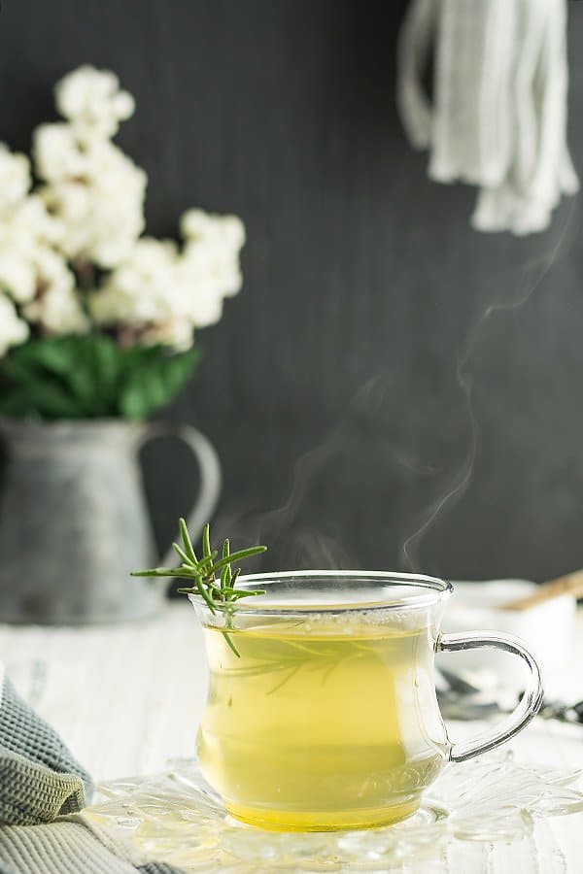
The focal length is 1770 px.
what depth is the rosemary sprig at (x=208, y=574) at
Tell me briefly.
22.6 inches from the camera.

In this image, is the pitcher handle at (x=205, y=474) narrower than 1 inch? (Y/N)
N.

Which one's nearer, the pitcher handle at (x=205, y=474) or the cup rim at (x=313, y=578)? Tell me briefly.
The cup rim is nearer the lens.

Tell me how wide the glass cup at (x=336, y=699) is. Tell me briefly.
I'd say 3.3 inches.

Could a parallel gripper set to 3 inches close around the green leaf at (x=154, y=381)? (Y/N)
Y.

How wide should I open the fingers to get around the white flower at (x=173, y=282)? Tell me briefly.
My estimate is 2.4 inches.

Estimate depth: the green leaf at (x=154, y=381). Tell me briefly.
I'd say 40.1 inches.

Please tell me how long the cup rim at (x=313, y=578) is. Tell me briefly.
I make the cup rim at (x=313, y=578) about 3.4 inches.

